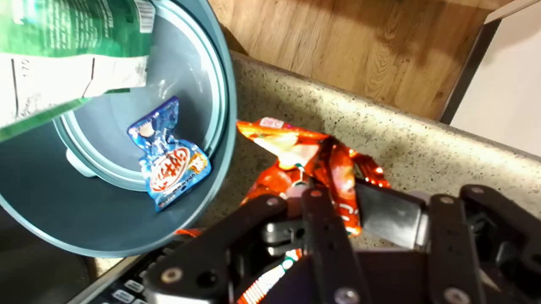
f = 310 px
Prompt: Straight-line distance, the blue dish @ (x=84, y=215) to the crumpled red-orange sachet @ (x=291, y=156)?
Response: Looks like 11.3 in.

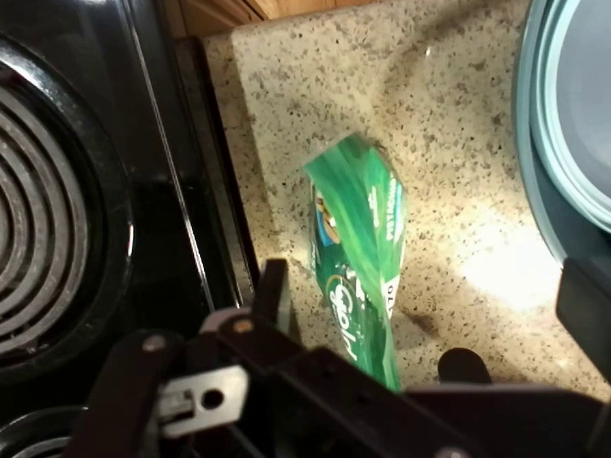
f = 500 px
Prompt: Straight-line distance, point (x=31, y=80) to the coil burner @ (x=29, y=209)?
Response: Looks like 2.9 in.

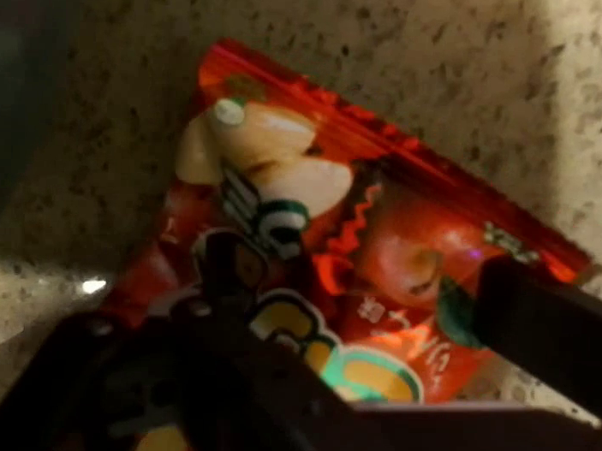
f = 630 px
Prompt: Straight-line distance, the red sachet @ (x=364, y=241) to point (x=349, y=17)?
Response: Looks like 2.2 in.

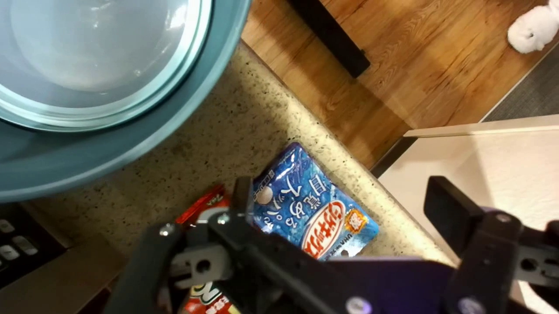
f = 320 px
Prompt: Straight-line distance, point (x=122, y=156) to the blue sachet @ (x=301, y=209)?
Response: Looks like 7.1 in.

